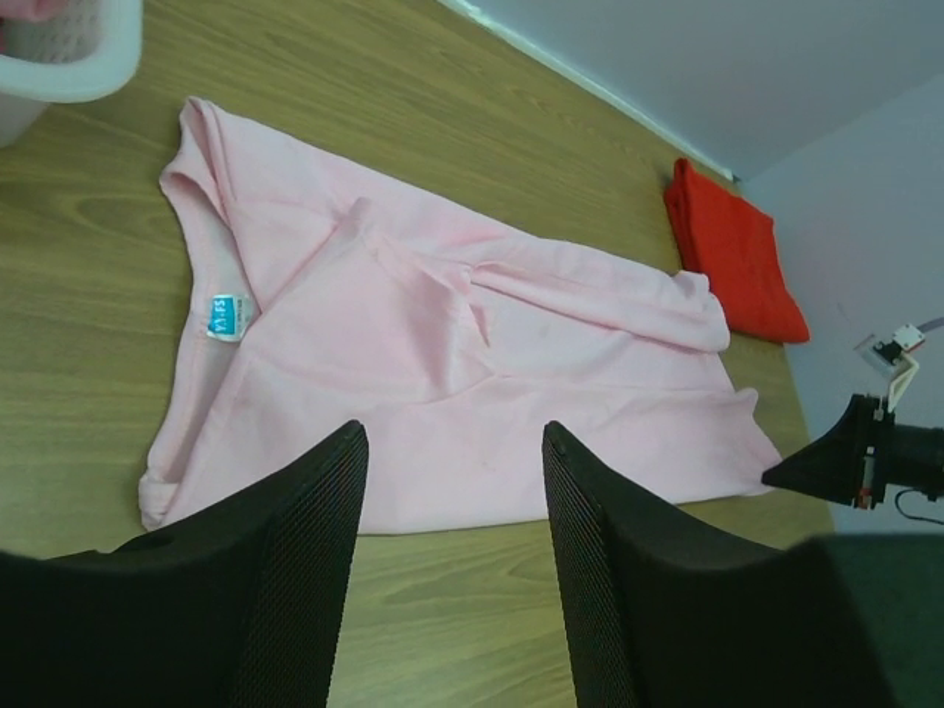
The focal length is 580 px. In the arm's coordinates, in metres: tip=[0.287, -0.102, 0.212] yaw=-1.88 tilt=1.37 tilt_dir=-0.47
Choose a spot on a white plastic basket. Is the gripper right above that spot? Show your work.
White plastic basket: pixel (77, 58)
Going straight down, the gripper lands at: (222, 527)
Gap right in the image ≈ -0.112 m
Gap up in the image ≈ 0.158 m
Image right, in the arm's axes = (cos(yaw), sin(yaw)) = (cos(-1.88), sin(-1.88)) = (-0.304, -0.953)
Image up, in the arm's axes = (-sin(yaw), cos(yaw)) = (0.953, -0.304)
Move = gap right * image right + gap up * image up = -0.112 * (-0.304, -0.953) + 0.158 * (0.953, -0.304) = (0.185, 0.059) m
Goal = tip + move = (0.287, -0.102) + (0.185, 0.059) = (0.472, -0.043) m
Length of the move = sqrt(0.185^2 + 0.059^2) = 0.194 m
Lined up (within 0.02 m)? 0.194 >= 0.02, so no
